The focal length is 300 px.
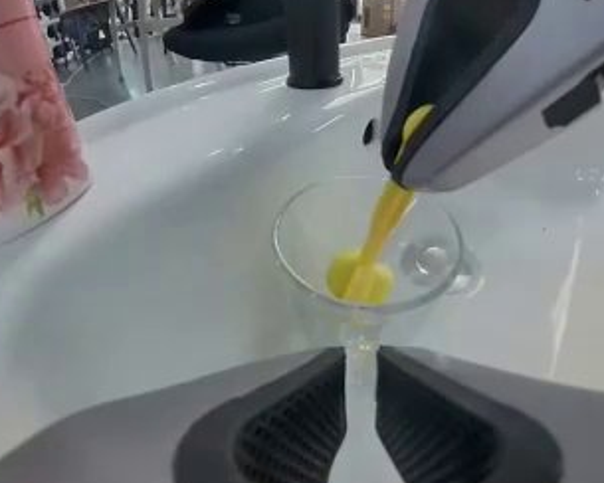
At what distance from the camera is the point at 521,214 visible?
0.796ft

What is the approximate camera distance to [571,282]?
189mm

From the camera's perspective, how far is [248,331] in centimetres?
11.9

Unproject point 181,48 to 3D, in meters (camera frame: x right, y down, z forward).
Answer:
(-0.398, -0.582, 0.794)

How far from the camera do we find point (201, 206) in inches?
5.20

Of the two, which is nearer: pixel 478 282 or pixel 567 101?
pixel 567 101

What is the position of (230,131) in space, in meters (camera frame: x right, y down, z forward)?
(-0.042, -0.062, 0.163)

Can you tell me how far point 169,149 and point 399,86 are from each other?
0.396 ft

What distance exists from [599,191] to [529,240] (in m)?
0.130

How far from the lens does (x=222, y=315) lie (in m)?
0.119

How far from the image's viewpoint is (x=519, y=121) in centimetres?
6.6

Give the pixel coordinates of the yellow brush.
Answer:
[361,274]

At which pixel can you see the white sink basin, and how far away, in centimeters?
(115, 286), 10.8 centimeters

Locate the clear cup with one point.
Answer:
(444, 266)

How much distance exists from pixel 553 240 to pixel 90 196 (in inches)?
13.46

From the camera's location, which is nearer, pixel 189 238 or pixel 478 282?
pixel 189 238

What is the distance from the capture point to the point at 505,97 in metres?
0.066

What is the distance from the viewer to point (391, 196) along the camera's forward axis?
0.124 metres

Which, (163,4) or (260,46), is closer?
(260,46)

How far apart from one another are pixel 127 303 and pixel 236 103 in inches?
5.60
